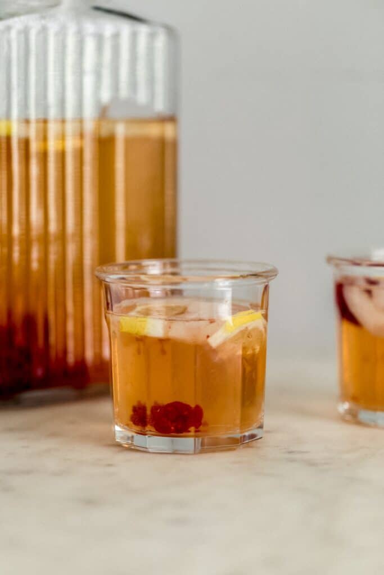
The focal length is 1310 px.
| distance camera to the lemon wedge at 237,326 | 637 mm |
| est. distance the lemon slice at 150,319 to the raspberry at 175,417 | 49 mm |
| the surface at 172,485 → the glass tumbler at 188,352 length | 69 mm |
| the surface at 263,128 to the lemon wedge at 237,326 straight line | 303 mm |
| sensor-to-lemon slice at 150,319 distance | 635 mm |
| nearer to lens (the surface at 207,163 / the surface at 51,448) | the surface at 51,448 |
